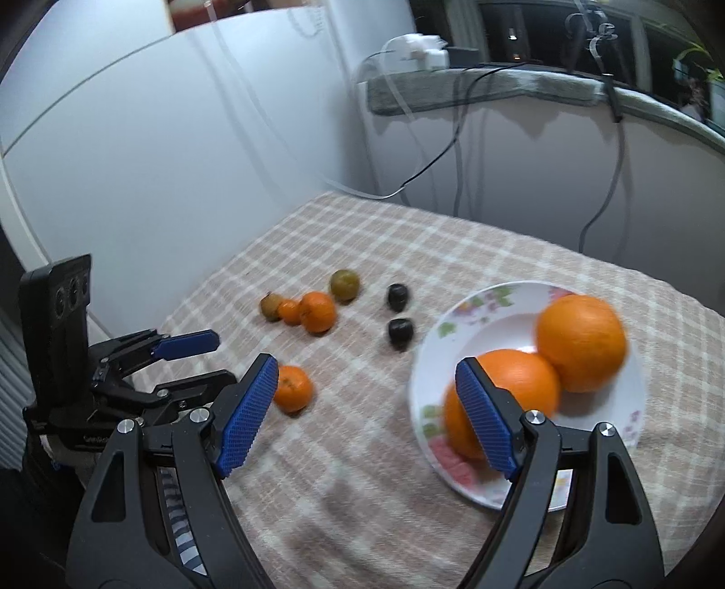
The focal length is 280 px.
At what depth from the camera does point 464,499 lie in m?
0.131

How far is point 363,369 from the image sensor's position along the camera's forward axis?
0.747 feet

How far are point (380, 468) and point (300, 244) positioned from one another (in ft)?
1.045

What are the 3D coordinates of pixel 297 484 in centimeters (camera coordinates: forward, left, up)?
(16.1, 4.9, -14.4)

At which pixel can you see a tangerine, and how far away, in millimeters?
(292, 388), 195 millimeters

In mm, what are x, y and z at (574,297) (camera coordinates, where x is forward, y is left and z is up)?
(148, -141, -8)

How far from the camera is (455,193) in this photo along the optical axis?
0.510 metres

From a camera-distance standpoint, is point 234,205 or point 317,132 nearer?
point 234,205

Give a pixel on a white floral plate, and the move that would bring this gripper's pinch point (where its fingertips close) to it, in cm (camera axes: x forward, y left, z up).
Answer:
(431, 362), offset (5.8, -4.5, -1.7)

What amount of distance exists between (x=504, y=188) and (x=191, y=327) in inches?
21.27

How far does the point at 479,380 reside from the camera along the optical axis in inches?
3.70

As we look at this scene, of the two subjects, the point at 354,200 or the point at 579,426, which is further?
the point at 354,200

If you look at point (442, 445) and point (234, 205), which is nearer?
point (442, 445)

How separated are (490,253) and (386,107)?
0.360 metres

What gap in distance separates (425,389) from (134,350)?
0.727 ft

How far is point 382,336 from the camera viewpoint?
24.9cm

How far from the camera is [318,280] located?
0.329 m

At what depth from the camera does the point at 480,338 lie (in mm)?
203

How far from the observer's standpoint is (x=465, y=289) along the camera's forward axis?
0.265m
